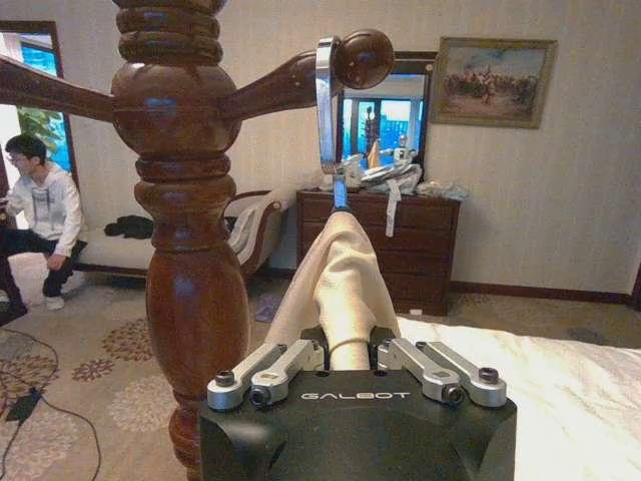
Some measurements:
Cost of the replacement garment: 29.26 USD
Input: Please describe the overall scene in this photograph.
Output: A black robotic gripper holds a cream-coloured cloth attached to a hanger-like object beside a dark, turned wooden post with projecting arms. Behind it is a room with a patterned carpet, a wooden chest of drawers with a mirror, and a framed picture on the wall. A person in a light hooded top is seated at the left.
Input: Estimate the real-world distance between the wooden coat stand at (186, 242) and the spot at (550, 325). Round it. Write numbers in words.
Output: Eleven feet
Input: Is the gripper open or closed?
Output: Closed on a piece of fabric
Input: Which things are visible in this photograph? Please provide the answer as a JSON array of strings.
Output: ["robotic gripper", "cream cloth", "wooden post with arms", "seated person", "chaise-style seat", "chest of drawers", "mirror", "framed picture", "patterned carpet", "black cable", "white bedding-like fabric"]
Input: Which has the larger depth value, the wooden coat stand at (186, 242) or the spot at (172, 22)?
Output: The wooden coat stand at (186, 242)
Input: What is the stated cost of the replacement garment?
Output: 29.26 USD
